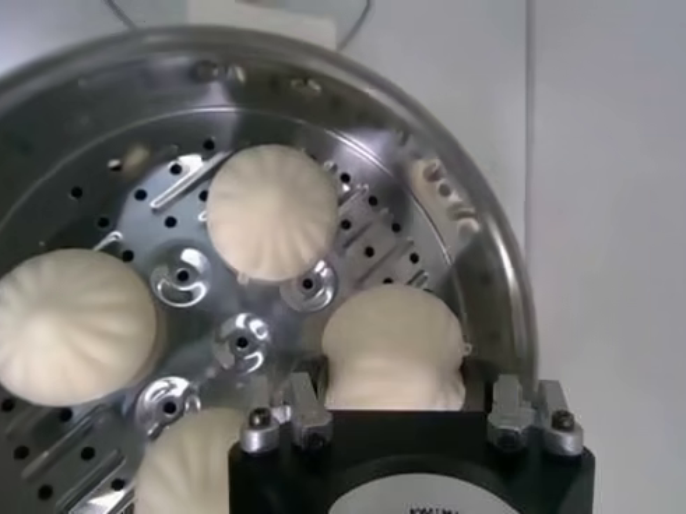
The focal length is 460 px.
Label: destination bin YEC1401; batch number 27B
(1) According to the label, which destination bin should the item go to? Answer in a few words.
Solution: bin YEC1401
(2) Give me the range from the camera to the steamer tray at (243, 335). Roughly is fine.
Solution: about 27 cm
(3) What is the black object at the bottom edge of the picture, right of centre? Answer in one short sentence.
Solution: It is the robot's gripper.
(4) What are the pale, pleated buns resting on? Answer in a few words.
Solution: a perforated metal steamer tray
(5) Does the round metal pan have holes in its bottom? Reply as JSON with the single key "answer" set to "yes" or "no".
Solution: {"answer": "yes"}
